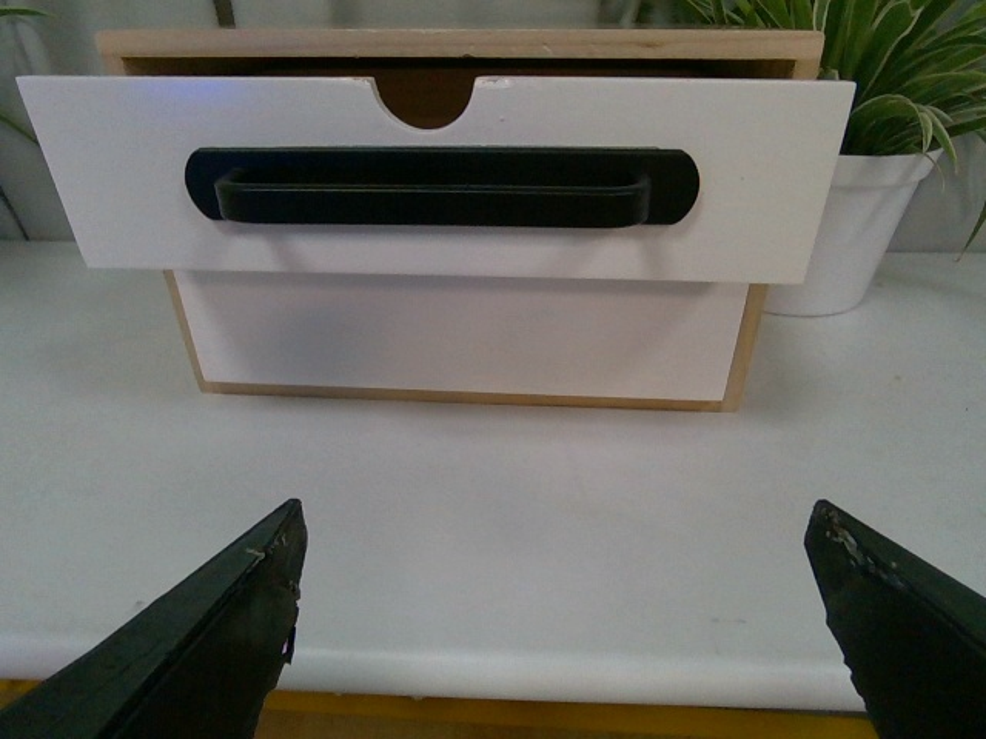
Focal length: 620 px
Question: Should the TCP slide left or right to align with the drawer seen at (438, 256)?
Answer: Left.

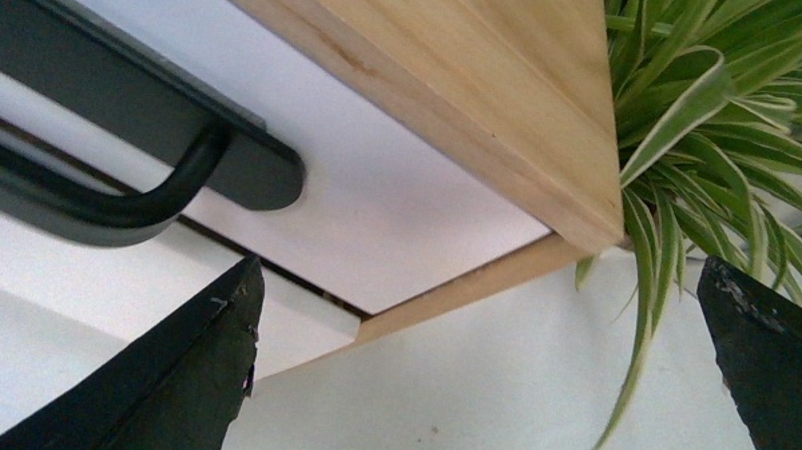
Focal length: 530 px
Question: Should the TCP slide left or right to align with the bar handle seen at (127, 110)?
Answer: Left.

